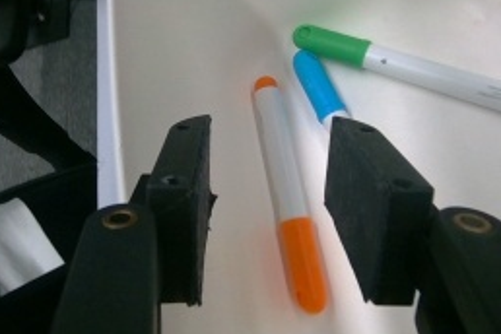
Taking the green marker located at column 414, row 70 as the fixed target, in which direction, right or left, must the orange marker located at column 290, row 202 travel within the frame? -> Right.
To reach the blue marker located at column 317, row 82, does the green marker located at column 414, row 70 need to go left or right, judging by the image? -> Left.
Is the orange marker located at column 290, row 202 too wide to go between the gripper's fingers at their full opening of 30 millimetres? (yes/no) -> No.
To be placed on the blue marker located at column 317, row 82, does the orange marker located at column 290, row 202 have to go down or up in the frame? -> Up.
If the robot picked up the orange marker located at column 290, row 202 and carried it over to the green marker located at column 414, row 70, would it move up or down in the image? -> Up.
